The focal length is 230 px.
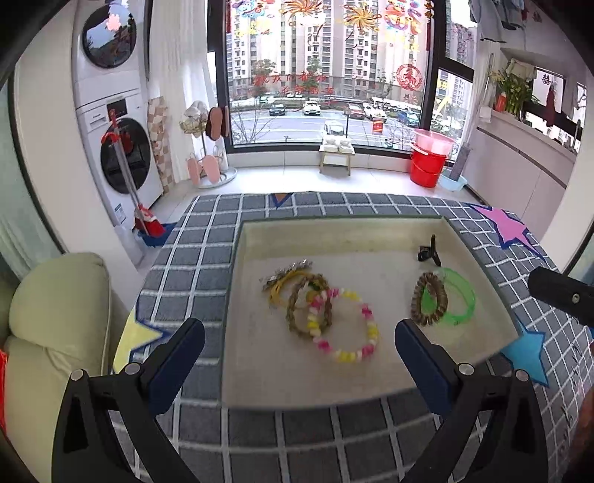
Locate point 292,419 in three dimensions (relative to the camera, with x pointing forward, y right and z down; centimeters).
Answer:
(14.2, -0.5, 12.7)

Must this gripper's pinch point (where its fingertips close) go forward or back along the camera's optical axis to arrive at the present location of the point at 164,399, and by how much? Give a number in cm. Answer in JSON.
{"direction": "back", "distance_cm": 7.1}

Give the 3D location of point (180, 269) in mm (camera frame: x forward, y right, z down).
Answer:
(253, -145, 19)

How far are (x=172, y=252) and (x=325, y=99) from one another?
185.2 cm

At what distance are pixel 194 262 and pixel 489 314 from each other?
1.208 feet

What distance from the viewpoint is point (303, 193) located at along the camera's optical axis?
37.9 cm

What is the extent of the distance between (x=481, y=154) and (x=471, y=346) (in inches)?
82.29

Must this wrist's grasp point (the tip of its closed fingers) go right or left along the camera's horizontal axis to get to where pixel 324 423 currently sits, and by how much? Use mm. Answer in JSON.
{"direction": "right", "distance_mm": 20}

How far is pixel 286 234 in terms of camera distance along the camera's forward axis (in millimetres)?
281

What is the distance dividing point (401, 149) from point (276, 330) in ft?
6.92

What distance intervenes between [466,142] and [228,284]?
89.90 inches

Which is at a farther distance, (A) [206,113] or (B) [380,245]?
(A) [206,113]

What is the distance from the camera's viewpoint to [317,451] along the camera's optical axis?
0.12 meters

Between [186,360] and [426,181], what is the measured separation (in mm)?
2014

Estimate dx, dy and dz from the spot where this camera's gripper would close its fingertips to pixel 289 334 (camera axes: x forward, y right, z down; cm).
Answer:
(6.6, -0.9, 3.7)

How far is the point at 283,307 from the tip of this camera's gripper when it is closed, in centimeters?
9.0

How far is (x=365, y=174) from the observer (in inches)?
70.07

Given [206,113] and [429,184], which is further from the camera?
[429,184]

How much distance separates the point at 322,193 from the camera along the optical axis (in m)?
0.38

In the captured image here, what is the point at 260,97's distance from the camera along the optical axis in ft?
5.05

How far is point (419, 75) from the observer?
1302mm

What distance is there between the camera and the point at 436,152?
144.1cm

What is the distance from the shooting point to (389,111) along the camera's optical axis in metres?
1.59

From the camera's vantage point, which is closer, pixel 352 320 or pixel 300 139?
pixel 352 320

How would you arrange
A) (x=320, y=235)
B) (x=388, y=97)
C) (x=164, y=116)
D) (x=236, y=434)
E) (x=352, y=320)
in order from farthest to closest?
(x=388, y=97) > (x=164, y=116) > (x=320, y=235) > (x=352, y=320) > (x=236, y=434)

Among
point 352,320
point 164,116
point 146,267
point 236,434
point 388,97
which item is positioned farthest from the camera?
point 388,97

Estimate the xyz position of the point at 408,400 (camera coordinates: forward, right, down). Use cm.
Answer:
(14.7, 9.2, 12.3)
